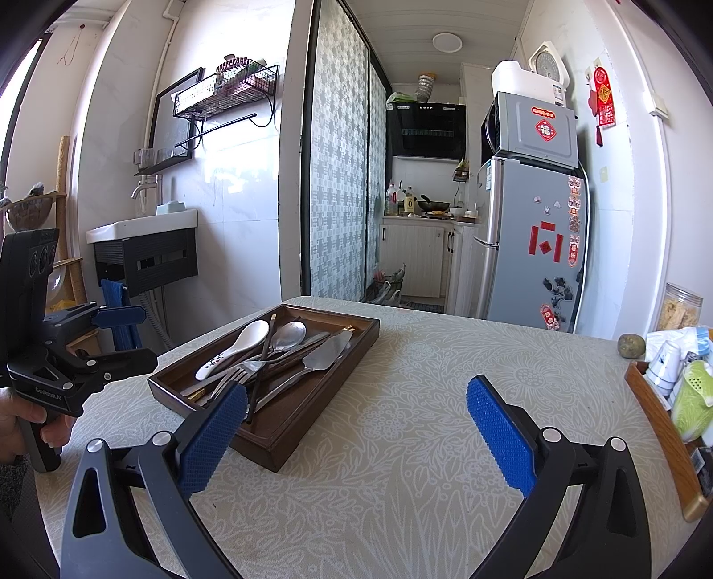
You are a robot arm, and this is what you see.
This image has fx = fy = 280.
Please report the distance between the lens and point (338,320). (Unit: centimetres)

42.6

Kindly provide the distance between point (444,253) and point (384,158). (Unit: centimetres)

109.6

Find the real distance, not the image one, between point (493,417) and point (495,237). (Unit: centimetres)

88.5

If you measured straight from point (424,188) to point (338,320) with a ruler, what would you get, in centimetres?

240.1

